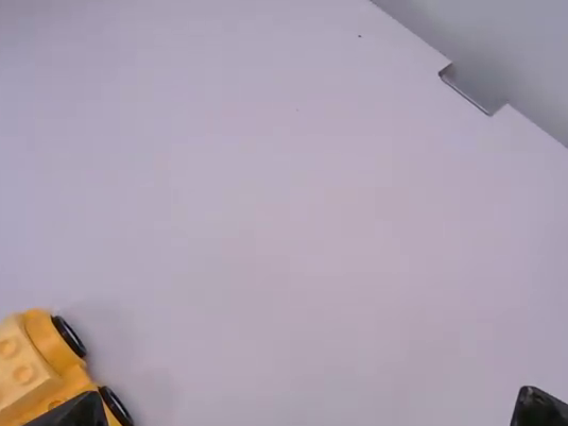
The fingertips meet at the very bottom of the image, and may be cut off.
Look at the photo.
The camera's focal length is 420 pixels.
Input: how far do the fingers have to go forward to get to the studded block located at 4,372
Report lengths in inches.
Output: Around 3.0in forward.
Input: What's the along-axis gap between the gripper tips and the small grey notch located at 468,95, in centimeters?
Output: Estimated 33.9cm.
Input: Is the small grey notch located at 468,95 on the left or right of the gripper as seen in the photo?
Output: Right.
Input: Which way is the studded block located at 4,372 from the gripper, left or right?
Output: Confirmed: left.
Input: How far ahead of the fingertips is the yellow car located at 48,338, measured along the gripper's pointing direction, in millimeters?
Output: That'd be 97mm.
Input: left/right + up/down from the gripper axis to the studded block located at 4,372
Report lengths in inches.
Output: Move the gripper 5.5in left and 2.2in down.
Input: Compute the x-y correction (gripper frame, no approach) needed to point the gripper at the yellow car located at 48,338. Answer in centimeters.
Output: It's 13.0cm left and 5.2cm down in the gripper's frame.
